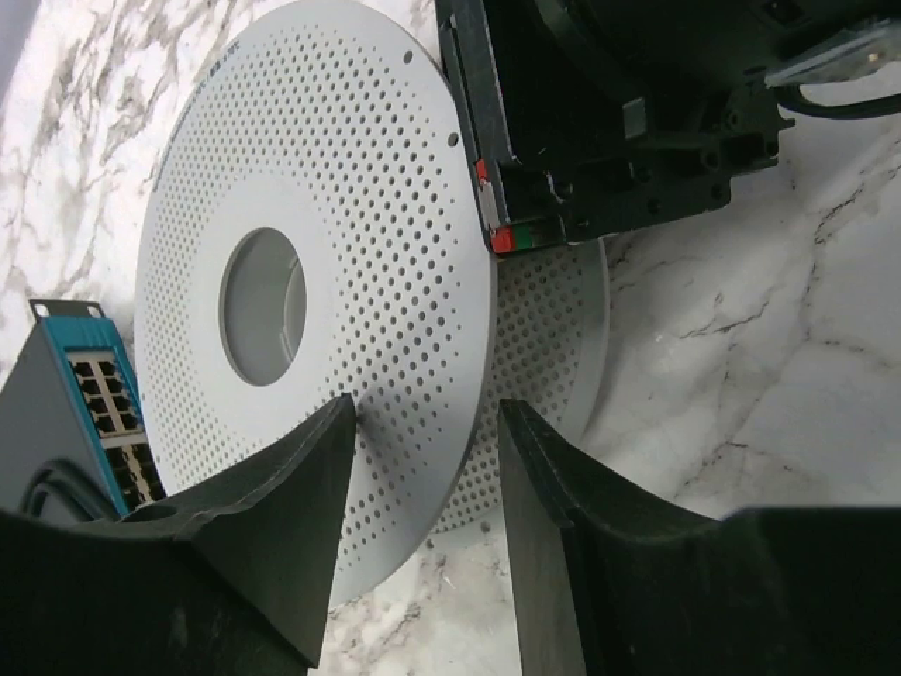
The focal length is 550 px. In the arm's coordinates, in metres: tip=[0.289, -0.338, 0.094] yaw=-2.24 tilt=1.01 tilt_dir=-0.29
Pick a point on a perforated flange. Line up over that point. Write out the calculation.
Perforated flange: at (314, 179)
Spot straight below the gripper: (441, 412)
Gap right in the picture ≈ -0.048 m
Gap up in the picture ≈ 0.074 m
Picture right, in the arm's axes = (cos(yaw), sin(yaw)) = (cos(-2.24), sin(-2.24)) = (-0.620, -0.784)
Picture up, in the arm's axes = (-sin(yaw), cos(yaw)) = (0.784, -0.620)
Move = gap right × picture right + gap up × picture up = -0.048 × (-0.620, -0.784) + 0.074 × (0.784, -0.620) = (0.088, -0.008) m
New position = tip + move = (0.289, -0.338) + (0.088, -0.008) = (0.377, -0.346) m
Length of the move = √(0.088² + (-0.008)²) = 0.088 m
Lined up before moving (within 0.02 m)? 0.088 ≥ 0.02, so no
